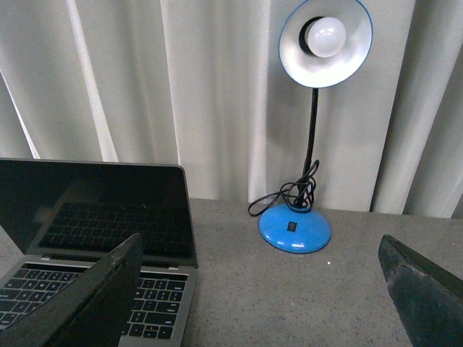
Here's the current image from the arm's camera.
- To crop away whatever lies beyond the laptop seen at [95, 223], on the side opposite the blue desk lamp seen at [295, 230], which edge of the image would you trim, left or right? Format: JSON
- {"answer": "left"}
- Explaining to a person looking back at the camera: is the laptop seen at [95, 223] on their left or right relative to the blue desk lamp seen at [295, 230]? Format: JSON
- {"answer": "right"}
